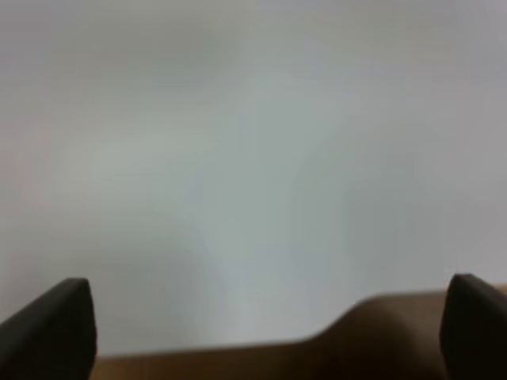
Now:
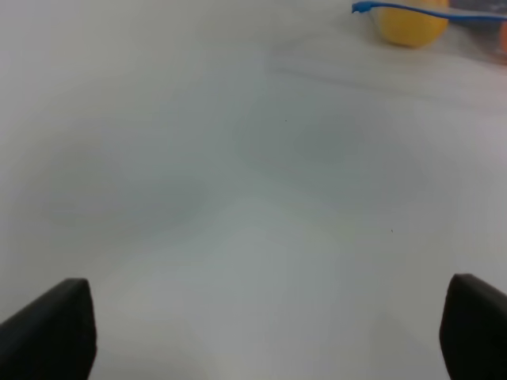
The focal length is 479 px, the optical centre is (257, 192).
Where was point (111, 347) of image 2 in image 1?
[89, 225]
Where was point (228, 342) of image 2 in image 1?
[225, 222]
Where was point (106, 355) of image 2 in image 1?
[84, 234]
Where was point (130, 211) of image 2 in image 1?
[98, 54]
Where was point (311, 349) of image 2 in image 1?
[320, 232]
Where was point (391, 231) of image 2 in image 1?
[428, 89]
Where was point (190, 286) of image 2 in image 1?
[179, 155]
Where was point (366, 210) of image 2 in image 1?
[400, 59]
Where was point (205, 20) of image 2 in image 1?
out of view
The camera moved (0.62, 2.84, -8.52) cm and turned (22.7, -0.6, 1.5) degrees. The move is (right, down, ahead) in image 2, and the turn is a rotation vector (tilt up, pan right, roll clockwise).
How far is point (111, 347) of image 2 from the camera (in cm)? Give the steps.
Same point in image 1: (89, 225)
Lens distortion: small
Corrected for the turn = (89, 225) rotated by (-22.7, 0.6, -1.5) degrees = (79, 437)
Parallax in y = 437 - 347 = 90 px
Pixels from centre = 437 - 192 = 245 px
Depth = (focal length * move down - pixels from centre * move ahead) / parallax = (479 * 2.84 - 245 * (-8.52)) / 90 = (1360.36 - (-2087.4)) / 90 = 3447.76 / 90 = 38.3 cm
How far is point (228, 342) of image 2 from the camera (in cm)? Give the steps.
Same point in image 1: (225, 222)
Lens distortion: small
Corrected for the turn = (225, 222) rotated by (-22.7, 0.6, -1.5) degrees = (230, 429)
Parallax in y = 429 - 342 = 87 px
Pixels from centre = 429 - 192 = 237 px
Depth = (focal length * move down - pixels from centre * move ahead) / parallax = (479 * 2.84 - 237 * (-8.52)) / 87 = (1360.36 - (-2019.24)) / 87 = 3379.6 / 87 = 38.8 cm
